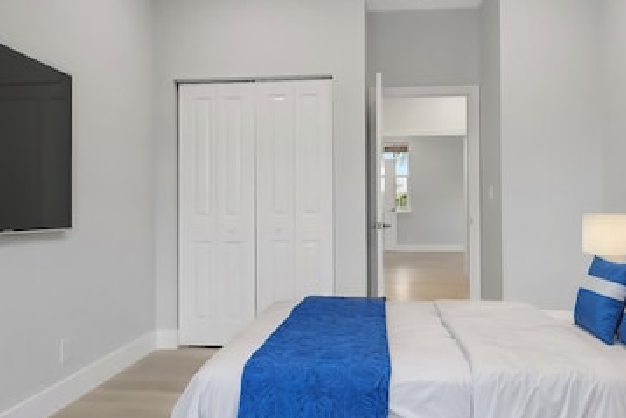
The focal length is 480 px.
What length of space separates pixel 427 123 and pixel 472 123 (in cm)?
369

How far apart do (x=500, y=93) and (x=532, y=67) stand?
31cm

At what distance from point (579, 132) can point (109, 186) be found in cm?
346

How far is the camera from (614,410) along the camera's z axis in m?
1.56

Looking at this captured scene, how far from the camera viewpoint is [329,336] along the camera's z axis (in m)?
2.15

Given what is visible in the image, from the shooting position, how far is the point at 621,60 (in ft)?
10.2

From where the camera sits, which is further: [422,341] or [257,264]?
[257,264]

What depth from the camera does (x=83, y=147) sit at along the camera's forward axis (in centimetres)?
323

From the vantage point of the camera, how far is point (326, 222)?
3.90 metres

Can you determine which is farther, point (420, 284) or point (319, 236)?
point (420, 284)

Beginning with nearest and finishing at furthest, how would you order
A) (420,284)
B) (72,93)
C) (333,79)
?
1. (72,93)
2. (333,79)
3. (420,284)

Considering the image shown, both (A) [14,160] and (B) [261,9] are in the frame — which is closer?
(A) [14,160]

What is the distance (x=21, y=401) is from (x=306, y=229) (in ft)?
6.84

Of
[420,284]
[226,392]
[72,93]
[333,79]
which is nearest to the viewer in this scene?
[226,392]

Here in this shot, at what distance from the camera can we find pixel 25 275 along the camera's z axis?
9.02ft

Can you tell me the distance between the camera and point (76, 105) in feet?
10.4

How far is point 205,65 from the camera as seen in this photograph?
4.04 metres

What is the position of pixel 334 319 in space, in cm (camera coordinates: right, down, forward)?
(13, 56, 248)

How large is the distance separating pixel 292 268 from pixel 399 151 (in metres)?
6.75

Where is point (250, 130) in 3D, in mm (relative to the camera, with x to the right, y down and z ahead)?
(-483, -645, 3993)

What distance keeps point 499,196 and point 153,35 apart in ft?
10.2

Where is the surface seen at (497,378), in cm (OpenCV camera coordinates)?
(65, 59, 165)

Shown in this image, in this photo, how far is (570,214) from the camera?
3521 millimetres
